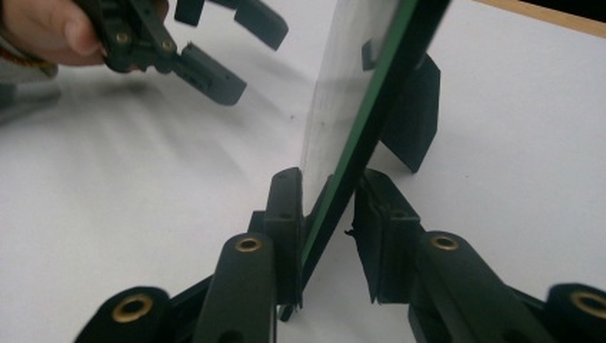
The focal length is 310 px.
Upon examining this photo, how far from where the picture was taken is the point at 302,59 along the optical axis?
0.30 meters

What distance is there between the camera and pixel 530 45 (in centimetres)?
29.8

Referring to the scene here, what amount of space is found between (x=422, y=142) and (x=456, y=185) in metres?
0.03

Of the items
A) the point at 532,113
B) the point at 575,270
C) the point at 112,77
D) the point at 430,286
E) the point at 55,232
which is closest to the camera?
the point at 430,286

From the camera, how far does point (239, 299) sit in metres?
0.05

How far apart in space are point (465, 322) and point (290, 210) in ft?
0.14

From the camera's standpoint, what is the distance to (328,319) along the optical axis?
5.62 inches

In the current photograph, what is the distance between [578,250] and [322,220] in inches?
6.26

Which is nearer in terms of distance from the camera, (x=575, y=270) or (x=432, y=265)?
(x=432, y=265)

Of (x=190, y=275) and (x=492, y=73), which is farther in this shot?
(x=492, y=73)

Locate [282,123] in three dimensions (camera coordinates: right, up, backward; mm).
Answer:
(-16, 37, -239)

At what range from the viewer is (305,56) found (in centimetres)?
30.7

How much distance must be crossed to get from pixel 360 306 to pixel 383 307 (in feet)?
0.04

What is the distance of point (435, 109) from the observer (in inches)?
7.80

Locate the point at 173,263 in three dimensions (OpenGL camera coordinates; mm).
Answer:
(-69, -50, -166)

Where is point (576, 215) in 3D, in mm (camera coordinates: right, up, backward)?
(152, -24, -171)

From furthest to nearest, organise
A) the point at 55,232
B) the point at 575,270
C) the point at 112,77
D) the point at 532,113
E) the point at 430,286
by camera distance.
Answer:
the point at 112,77, the point at 532,113, the point at 55,232, the point at 575,270, the point at 430,286

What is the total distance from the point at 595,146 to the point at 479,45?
14.7 cm

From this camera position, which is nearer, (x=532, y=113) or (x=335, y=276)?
(x=335, y=276)

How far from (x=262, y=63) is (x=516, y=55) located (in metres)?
0.24

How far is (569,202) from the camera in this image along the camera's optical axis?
6.98 inches

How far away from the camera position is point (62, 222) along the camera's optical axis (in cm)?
18.8

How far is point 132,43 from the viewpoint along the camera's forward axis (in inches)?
7.66
